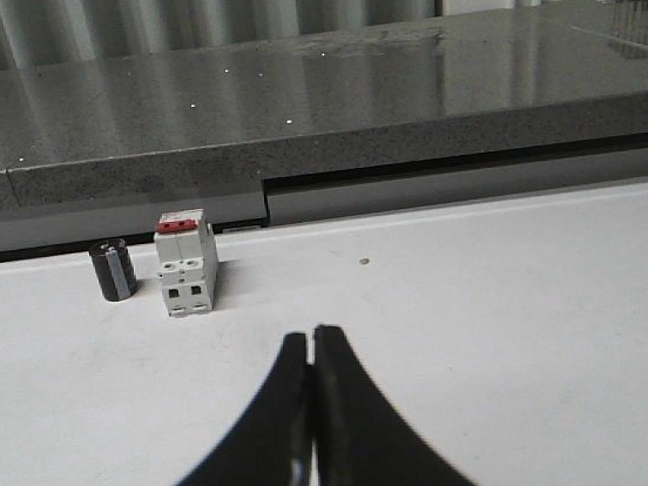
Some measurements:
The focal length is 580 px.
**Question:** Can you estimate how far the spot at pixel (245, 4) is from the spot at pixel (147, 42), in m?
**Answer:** Around 0.196 m

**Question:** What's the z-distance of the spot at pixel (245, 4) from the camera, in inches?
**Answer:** Around 41.4 in

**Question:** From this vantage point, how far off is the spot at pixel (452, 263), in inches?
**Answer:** Around 19.3 in

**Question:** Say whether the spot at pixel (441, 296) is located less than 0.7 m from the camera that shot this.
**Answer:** Yes

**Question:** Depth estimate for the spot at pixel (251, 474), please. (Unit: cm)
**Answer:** Around 6.9 cm

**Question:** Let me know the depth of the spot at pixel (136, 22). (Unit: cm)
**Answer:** Around 104.6 cm

